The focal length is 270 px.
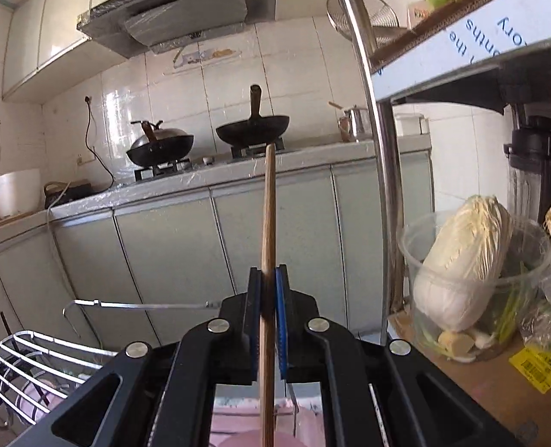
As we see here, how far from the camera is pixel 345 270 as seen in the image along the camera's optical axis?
36.06 inches

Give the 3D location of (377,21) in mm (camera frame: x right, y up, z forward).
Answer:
(180, 340, 330)

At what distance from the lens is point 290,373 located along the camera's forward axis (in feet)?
0.230

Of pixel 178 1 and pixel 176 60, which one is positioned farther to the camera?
pixel 176 60

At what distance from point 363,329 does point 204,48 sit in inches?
62.94

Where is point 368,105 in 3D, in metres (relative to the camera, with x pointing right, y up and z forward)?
(0.141, 0.174, 0.349)

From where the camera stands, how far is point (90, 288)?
93.9cm

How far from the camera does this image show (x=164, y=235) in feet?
2.860

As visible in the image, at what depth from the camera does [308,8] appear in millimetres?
1046

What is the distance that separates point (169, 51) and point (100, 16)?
1.777 ft

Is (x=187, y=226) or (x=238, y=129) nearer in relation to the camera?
(x=187, y=226)

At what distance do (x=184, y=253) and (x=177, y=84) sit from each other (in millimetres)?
958

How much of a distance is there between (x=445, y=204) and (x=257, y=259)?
687 millimetres

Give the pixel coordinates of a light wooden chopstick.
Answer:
(269, 219)

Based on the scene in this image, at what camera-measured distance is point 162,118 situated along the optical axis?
128.7 cm

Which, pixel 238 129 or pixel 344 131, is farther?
pixel 344 131

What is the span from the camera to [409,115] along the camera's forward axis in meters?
0.787

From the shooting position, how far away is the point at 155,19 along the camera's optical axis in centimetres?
86.8
